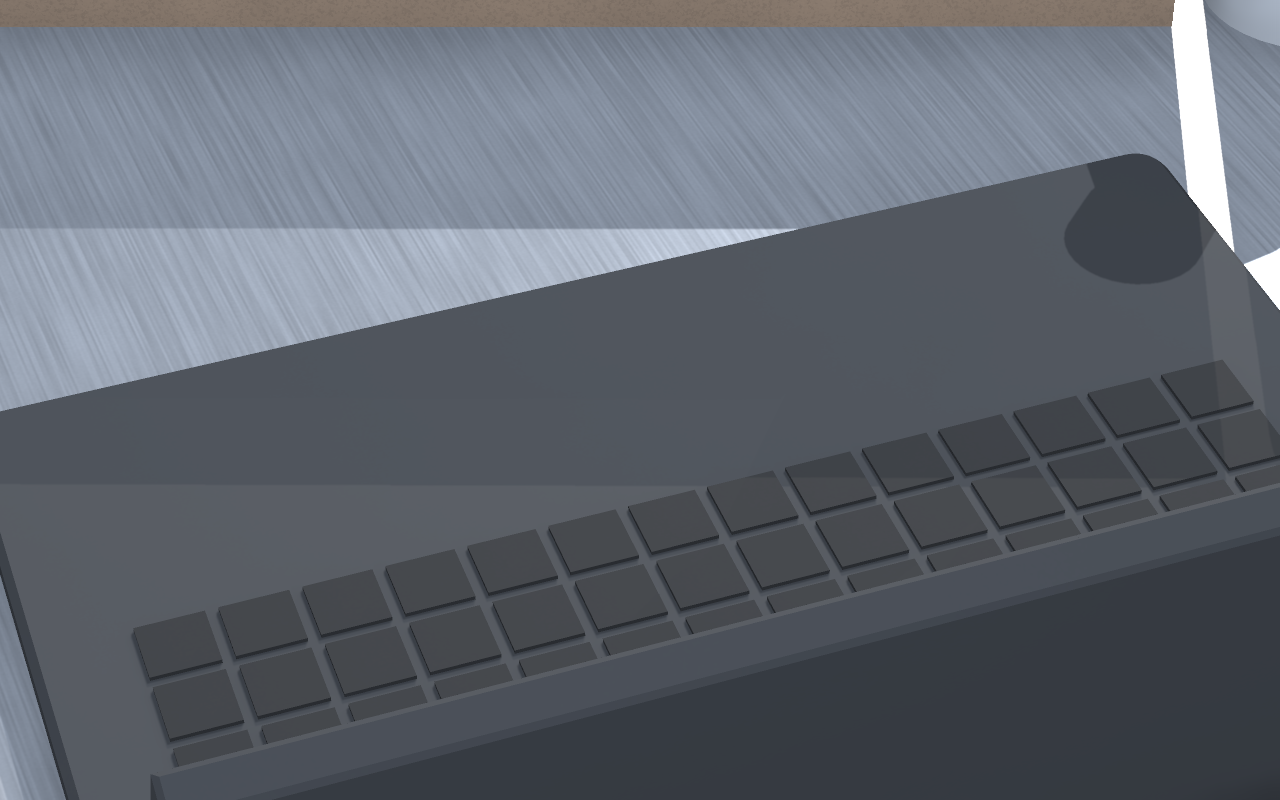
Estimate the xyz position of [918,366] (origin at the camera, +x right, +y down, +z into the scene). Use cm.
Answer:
(6.6, -0.8, 78.1)

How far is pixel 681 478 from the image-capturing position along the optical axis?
2.467ft

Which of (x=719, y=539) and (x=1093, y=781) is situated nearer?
(x=1093, y=781)

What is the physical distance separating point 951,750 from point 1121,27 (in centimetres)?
40.0

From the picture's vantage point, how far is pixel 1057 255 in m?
0.812

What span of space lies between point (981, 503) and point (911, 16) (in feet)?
0.682

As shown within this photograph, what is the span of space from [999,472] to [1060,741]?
188mm

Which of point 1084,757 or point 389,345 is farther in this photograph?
point 389,345

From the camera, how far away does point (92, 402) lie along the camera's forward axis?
0.775m

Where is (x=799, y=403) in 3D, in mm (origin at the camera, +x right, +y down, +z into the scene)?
(37, 1, 771)

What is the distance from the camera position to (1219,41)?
90.2 centimetres

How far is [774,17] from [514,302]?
151mm

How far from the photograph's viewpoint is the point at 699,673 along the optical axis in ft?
1.545

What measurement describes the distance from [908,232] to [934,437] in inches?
3.04

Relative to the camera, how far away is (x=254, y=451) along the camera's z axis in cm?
76.1

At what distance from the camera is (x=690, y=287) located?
80.5 cm

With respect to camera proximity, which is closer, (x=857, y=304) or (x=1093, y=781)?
(x=1093, y=781)

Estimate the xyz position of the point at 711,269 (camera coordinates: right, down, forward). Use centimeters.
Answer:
(1.8, -3.2, 81.0)

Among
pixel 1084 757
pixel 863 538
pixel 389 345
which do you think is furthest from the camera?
pixel 389 345

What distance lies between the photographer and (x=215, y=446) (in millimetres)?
763

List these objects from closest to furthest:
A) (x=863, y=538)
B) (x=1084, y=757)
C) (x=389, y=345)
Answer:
(x=1084, y=757) → (x=863, y=538) → (x=389, y=345)

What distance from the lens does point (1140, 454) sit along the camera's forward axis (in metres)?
0.755

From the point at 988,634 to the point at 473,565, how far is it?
0.835 ft
